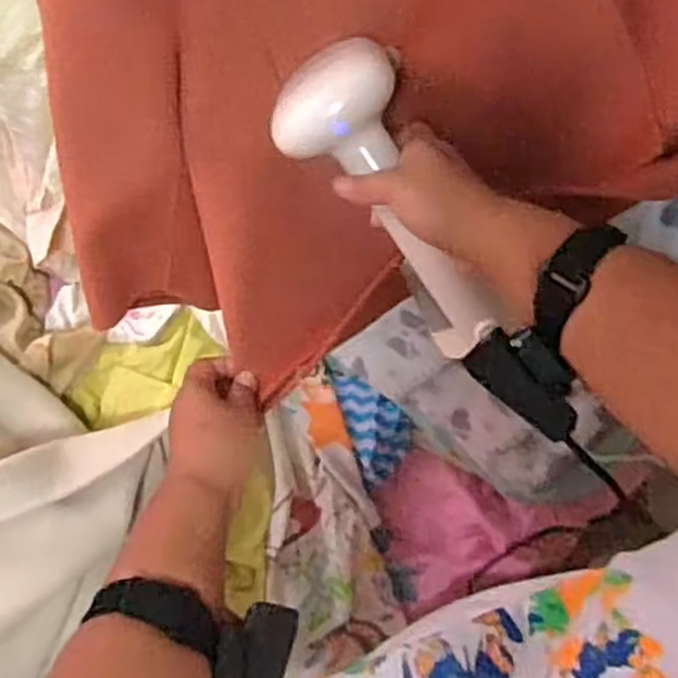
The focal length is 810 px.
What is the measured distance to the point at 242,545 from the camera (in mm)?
856

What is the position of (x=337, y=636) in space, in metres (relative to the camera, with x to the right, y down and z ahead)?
(-0.001, 0.271, 0.844)

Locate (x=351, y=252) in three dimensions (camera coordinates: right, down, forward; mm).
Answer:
(10, -73, 641)

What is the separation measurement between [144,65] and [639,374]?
1.341ft

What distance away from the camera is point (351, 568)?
845 millimetres

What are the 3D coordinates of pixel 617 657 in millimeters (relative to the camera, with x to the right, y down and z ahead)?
(104, 113, 329)

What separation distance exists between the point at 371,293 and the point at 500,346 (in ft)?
0.552

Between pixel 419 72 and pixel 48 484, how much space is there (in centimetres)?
48.5

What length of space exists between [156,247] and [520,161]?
0.305 metres

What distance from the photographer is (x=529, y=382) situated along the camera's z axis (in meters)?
0.470

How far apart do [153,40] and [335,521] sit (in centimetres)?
49.6

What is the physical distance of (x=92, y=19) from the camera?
563 mm

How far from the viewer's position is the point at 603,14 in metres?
0.561

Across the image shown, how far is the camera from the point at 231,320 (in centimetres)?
64.9

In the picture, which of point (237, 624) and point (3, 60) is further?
point (3, 60)

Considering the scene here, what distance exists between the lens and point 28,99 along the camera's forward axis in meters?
0.703

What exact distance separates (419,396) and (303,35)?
354 millimetres

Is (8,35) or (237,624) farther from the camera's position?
(8,35)

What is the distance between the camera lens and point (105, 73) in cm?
58.5

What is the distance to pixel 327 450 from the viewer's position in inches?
33.33

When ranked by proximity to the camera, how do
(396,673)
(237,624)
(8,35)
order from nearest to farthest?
1. (396,673)
2. (237,624)
3. (8,35)

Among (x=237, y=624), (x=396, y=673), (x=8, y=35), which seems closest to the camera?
(x=396, y=673)
